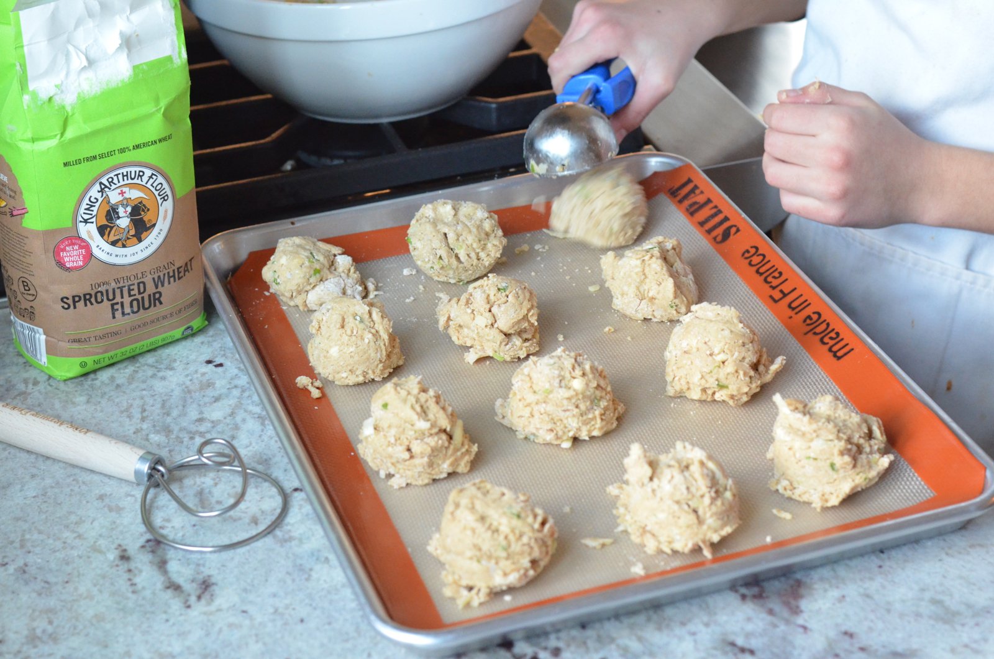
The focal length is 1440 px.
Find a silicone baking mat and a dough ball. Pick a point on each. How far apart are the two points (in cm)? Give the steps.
Silicone baking mat: at (629, 374), depth ≈ 78.3 cm
Dough ball: at (825, 450), depth ≈ 68.8 cm
Gap across the image ≈ 9.2 cm
Depth gap = 78.3 - 68.8 = 9.5 cm
Distance = √(gap across the image² + depth gap²) = √(9.2² + 9.5²) = 13.2 cm
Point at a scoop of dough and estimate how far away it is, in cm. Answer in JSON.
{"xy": [675, 500], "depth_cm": 66.2}
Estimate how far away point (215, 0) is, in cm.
83.5
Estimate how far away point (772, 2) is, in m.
0.940
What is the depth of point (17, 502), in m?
0.696
